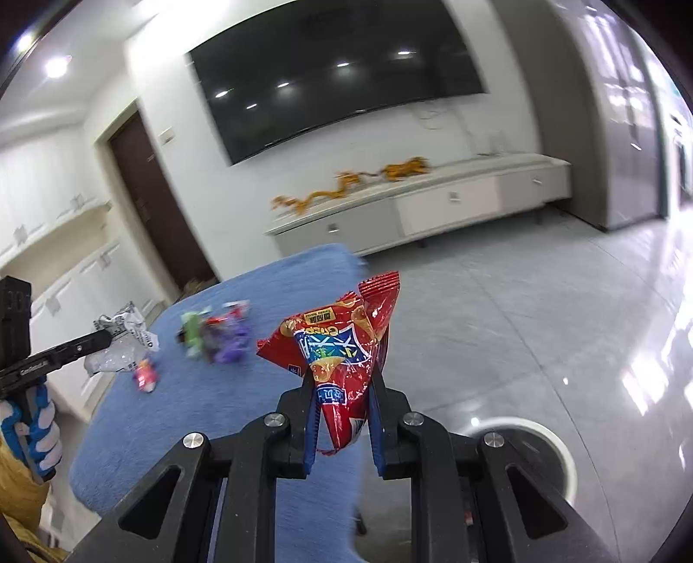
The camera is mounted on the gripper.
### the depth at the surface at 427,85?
approximately 103.3 centimetres

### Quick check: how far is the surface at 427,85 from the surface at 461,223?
approximately 80.9 centimetres

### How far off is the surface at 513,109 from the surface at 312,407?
approximately 194.5 centimetres

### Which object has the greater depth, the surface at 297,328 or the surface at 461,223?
the surface at 461,223

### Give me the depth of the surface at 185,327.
approximately 43.0 centimetres

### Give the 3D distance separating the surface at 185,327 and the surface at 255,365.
approximately 20.7 centimetres

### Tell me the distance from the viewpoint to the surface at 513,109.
approximately 108.9 centimetres

